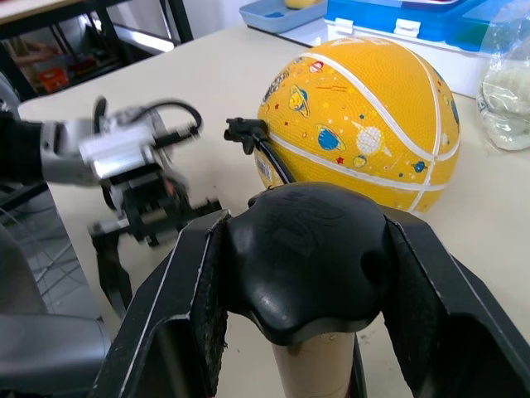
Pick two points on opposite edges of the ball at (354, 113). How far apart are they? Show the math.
Physical size ≈ 15.2 cm
Opposite edges: (268, 89), (459, 143)
Size in pixels = √((459 - 268)² + (143 - 89)²) = 198 px
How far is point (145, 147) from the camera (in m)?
0.223
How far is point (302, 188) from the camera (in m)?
0.085
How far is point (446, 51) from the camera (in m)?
0.445
